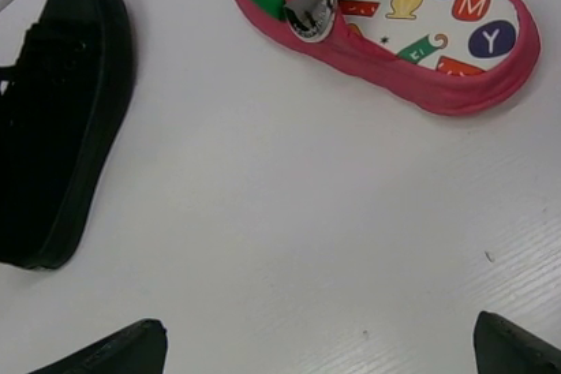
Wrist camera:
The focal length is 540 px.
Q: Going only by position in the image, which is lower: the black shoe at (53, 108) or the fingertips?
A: the fingertips
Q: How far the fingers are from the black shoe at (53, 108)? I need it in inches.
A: 14.3
